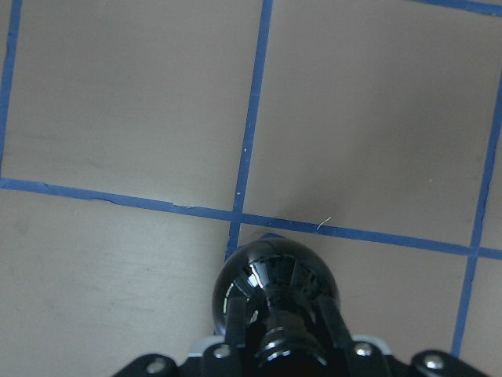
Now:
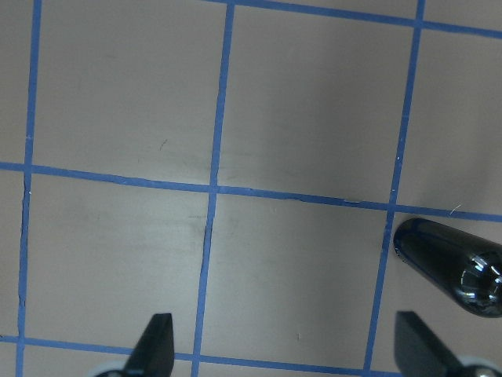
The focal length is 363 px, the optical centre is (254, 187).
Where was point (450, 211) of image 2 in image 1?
[317, 225]
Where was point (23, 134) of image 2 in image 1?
out of view
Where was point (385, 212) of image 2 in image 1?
[228, 223]
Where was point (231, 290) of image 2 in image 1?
[16, 321]
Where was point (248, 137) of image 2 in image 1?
[42, 114]
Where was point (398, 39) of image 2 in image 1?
out of view
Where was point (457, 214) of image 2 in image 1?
[326, 229]
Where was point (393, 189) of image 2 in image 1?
[238, 192]
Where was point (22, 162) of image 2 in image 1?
out of view
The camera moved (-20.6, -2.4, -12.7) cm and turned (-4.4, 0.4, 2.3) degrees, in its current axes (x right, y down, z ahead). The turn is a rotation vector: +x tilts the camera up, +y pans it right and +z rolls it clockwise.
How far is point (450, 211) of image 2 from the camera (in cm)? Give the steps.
In image 1: (317, 225)
Lens distortion: small
With the camera's turn undone = (317, 225) rotated by (4.4, -0.4, -2.3) degrees = (315, 194)
Disparity in x = 315 − 450 = -135 px
Pixels from centre = 315 − 254 = 61 px
Depth = (focal length × move right − pixels from centre × move ahead) ÷ disparity = (363 × (-20.6) − 61 × (-12.7)) ÷ (-135) = (-7477.8 − (-774.7)) ÷ (-135) = -6703.1 ÷ (-135) = 49.7 cm
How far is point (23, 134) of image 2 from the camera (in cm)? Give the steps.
In image 1: out of view, so can't triangulate
Depth ≈ 46.7 cm
